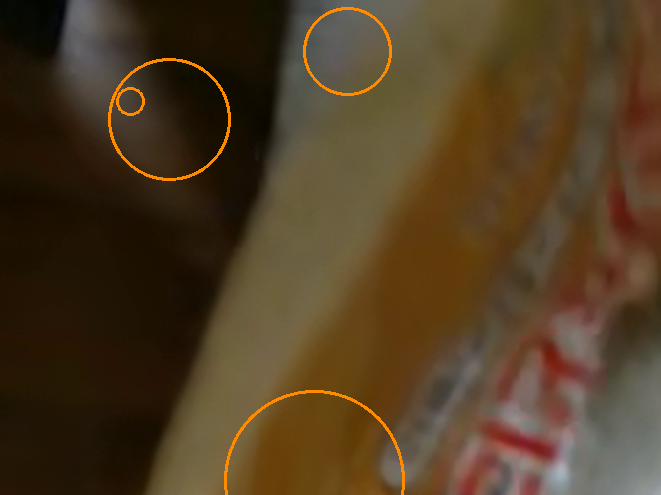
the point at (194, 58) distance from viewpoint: 115 mm
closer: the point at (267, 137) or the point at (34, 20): the point at (34, 20)
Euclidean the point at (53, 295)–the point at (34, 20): 31 mm
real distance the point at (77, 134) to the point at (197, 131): 14 mm
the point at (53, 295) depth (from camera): 106 mm
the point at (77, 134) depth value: 109 mm
